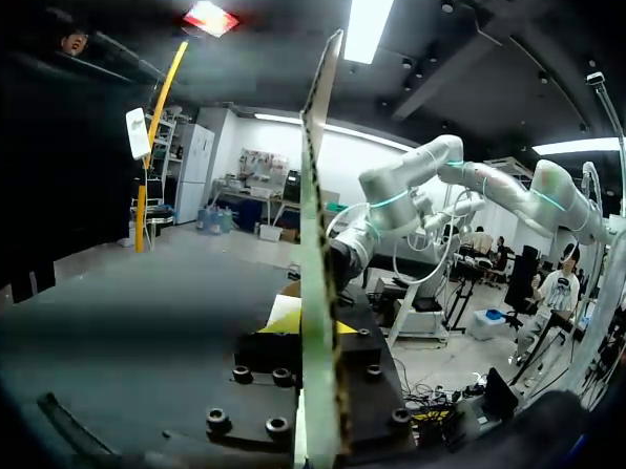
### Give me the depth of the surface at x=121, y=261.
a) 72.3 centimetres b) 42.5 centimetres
b

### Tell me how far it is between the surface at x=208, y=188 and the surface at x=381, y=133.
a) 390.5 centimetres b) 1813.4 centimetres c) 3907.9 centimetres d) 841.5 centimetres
a

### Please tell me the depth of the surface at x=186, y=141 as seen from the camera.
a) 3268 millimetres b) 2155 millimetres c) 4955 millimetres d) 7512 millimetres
a

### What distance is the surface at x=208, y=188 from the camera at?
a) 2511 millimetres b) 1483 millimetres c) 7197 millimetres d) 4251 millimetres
d

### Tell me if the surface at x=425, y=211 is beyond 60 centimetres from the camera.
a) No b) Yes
b

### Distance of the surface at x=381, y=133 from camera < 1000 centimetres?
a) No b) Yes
b

